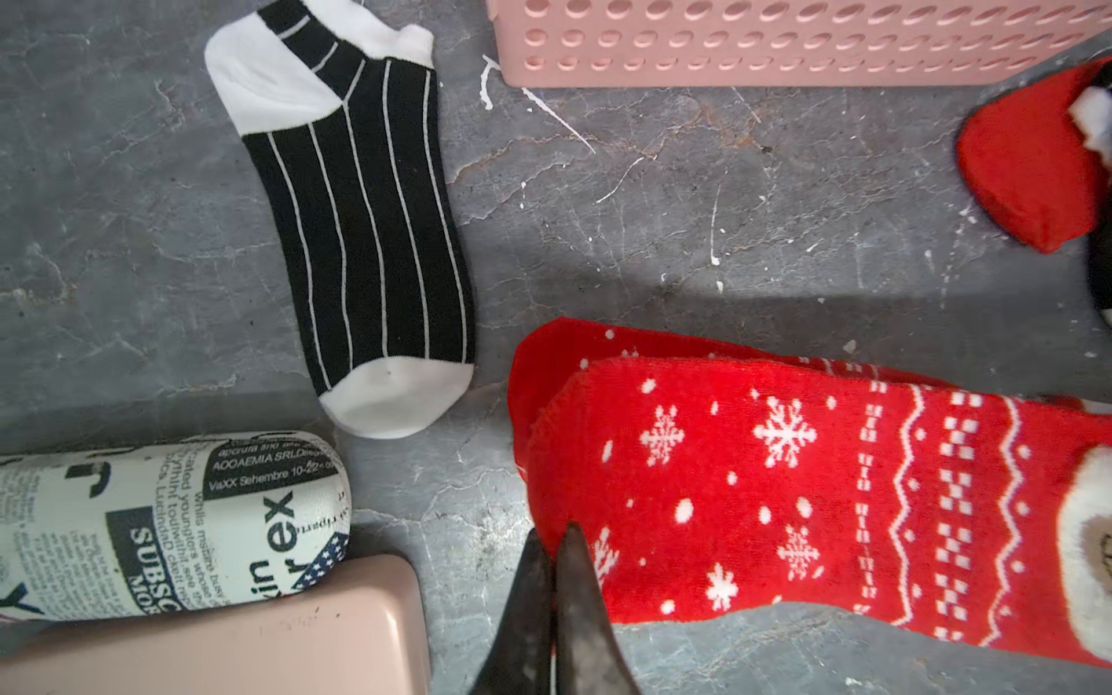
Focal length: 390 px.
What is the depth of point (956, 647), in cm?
20.5
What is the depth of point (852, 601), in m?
0.160
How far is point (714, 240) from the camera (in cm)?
19.9
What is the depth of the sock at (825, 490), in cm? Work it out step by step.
Real span ≈ 8.7 cm
Opposite edges: (815, 603), (836, 375)
Span in the image = sqrt((836 - 815)^2 + (603 - 375)^2) = 229 px
Distance = focal length * real span / span in the image = 390 * 8.7 / 229 = 14.8 cm
